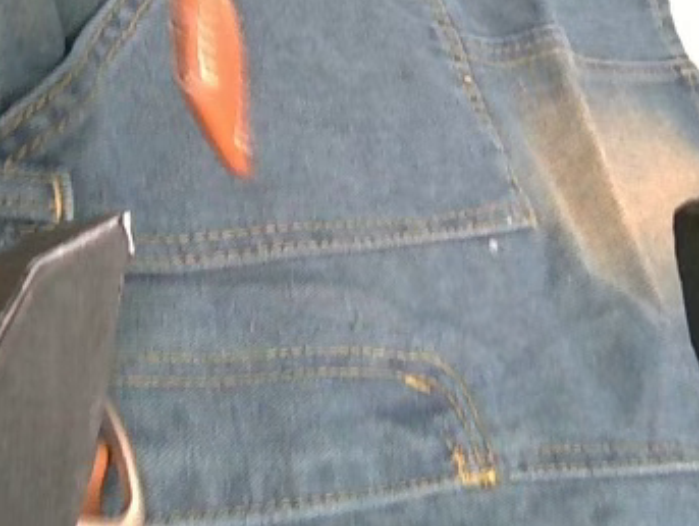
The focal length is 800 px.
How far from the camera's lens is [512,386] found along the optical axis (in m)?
0.230

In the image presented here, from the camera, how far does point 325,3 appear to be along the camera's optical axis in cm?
26.1

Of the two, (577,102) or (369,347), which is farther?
(577,102)

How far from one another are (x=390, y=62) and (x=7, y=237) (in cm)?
15.5

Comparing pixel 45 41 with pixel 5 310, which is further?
pixel 45 41

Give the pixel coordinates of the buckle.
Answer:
(102, 496)

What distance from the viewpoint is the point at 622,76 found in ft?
1.241

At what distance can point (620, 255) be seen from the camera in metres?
0.300

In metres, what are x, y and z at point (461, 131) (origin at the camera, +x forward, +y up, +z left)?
(0.275, 0.046, -0.039)

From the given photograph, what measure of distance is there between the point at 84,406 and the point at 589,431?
18.6 centimetres

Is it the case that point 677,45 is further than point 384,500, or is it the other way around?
point 677,45

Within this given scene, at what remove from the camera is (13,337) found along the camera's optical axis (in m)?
0.069

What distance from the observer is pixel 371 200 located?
0.232 meters

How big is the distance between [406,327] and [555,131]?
13.7 cm

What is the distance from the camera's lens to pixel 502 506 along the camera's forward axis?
0.674ft

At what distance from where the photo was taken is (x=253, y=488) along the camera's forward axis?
0.549ft

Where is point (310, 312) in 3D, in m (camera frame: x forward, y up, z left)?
(0.198, -0.012, 0.010)

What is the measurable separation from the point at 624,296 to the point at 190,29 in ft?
0.707
